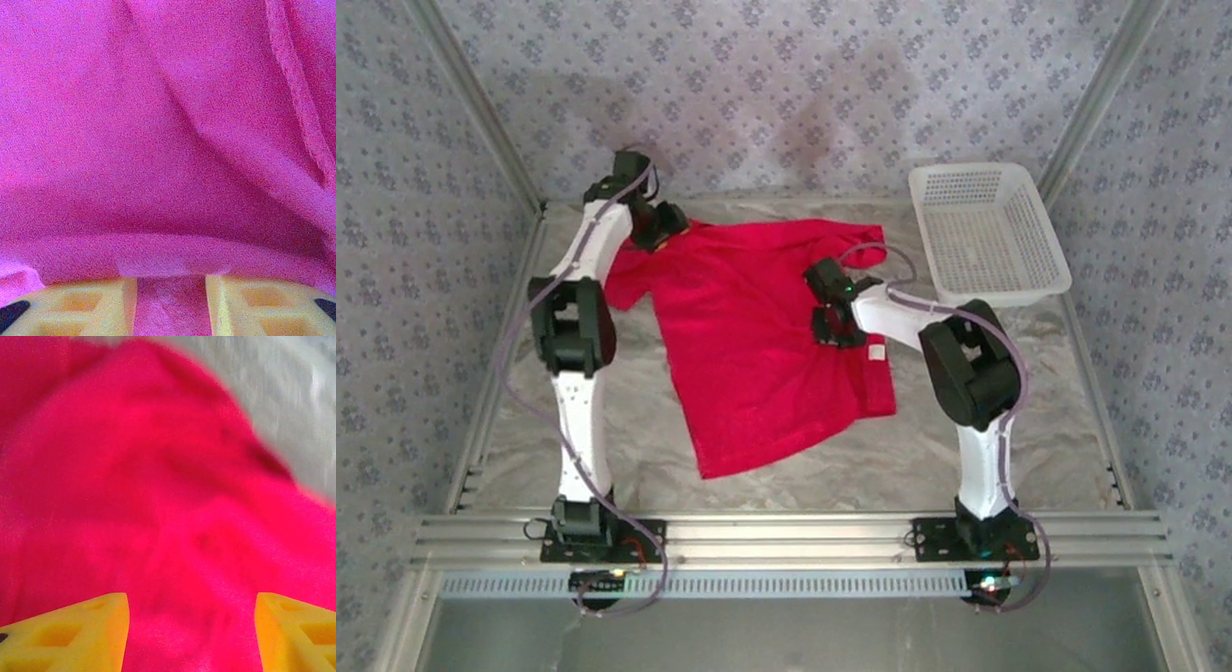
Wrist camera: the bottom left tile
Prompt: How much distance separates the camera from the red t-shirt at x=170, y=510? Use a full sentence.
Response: The red t-shirt at x=170, y=510 lies at roughly 181 millimetres from the camera.

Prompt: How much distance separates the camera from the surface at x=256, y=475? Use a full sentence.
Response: The surface at x=256, y=475 lies at roughly 200 millimetres from the camera.

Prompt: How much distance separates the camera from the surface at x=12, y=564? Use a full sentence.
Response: The surface at x=12, y=564 lies at roughly 151 millimetres from the camera.

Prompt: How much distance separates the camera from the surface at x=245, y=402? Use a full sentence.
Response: The surface at x=245, y=402 lies at roughly 188 millimetres from the camera.

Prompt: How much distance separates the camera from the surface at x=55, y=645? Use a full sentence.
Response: The surface at x=55, y=645 lies at roughly 71 millimetres from the camera.

